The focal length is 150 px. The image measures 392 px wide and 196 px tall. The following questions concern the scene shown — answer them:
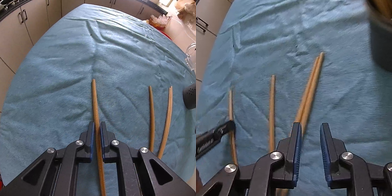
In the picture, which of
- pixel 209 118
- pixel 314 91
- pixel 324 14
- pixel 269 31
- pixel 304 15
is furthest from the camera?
pixel 209 118

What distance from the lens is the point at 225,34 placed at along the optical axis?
14.83 inches

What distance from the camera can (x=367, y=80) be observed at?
181mm

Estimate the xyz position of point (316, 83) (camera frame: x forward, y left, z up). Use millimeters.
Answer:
(212, -32, 20)

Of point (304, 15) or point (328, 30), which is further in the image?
point (304, 15)

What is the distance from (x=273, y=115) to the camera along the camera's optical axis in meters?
0.232

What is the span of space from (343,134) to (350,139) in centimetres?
1.1

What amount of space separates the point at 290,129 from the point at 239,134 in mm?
108

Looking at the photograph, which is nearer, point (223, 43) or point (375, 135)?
point (375, 135)

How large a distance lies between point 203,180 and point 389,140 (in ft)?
1.341

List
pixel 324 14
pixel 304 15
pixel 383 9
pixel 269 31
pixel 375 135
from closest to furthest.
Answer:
pixel 383 9, pixel 375 135, pixel 324 14, pixel 304 15, pixel 269 31

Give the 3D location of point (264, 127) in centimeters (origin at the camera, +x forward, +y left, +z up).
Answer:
(23.6, 4.8, -4.8)

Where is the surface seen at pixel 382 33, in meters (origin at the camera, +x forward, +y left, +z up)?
(0.111, -0.082, 0.060)

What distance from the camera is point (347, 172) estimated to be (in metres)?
0.069

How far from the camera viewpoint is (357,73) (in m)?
0.190

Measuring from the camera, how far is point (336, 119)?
0.619 feet

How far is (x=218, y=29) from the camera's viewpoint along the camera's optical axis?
3.323 ft

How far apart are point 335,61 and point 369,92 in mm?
68

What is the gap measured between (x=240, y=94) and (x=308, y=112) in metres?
0.150

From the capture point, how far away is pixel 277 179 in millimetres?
69

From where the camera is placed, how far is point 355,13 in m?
0.209

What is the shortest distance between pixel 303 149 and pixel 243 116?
128 millimetres

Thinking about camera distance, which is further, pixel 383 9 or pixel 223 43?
pixel 223 43
